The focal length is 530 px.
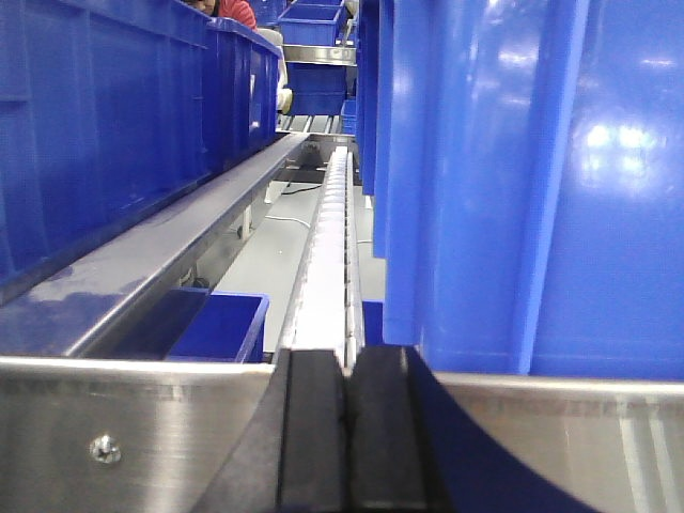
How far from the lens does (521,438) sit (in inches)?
7.42

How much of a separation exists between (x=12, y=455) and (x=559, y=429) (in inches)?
7.37

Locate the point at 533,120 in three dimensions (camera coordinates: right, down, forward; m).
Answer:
(0.059, -0.036, 0.164)

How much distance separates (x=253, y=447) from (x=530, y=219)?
0.404ft

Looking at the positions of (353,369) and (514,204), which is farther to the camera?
(514,204)

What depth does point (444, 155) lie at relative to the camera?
0.172 meters

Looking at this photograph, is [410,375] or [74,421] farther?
[74,421]

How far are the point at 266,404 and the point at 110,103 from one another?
30.0 centimetres

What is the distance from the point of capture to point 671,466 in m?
0.191

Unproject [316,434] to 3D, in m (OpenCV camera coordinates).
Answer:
(-0.004, 0.030, 0.081)

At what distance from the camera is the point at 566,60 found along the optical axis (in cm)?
15.3

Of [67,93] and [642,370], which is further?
[67,93]

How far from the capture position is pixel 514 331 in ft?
0.604

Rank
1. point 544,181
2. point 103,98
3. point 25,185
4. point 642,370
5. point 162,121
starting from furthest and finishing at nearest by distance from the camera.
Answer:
point 162,121 → point 103,98 → point 25,185 → point 642,370 → point 544,181

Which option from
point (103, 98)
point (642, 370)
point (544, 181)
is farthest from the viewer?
point (103, 98)

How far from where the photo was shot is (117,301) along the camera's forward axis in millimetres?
254

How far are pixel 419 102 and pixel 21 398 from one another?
0.563ft

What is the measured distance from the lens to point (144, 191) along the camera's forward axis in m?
0.401

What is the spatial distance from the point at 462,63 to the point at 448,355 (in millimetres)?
99

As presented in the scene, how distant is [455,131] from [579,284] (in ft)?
0.228

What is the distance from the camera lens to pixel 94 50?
1.015 ft

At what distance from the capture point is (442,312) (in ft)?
0.607

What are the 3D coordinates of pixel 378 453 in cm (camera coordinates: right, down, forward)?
(0.5, 3.2, 7.8)
